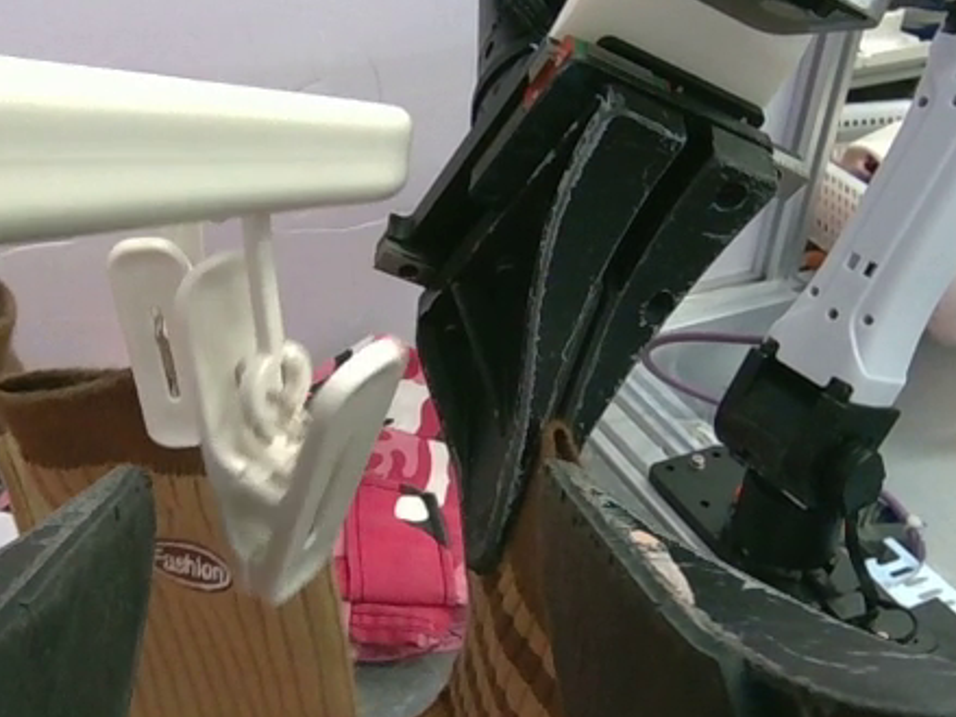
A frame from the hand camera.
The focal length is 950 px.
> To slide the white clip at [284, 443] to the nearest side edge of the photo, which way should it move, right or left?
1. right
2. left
2
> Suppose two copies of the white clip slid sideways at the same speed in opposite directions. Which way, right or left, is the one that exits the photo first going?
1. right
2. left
2
